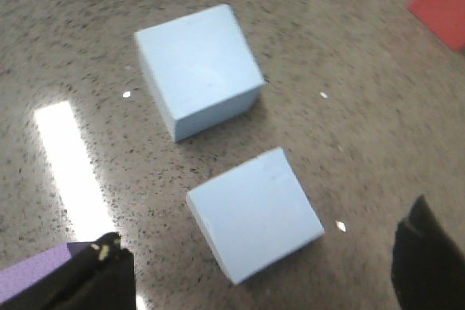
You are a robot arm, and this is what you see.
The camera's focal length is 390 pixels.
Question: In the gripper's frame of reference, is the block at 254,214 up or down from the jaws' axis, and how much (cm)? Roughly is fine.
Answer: down: 4

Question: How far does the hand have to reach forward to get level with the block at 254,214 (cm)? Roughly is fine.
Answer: 10

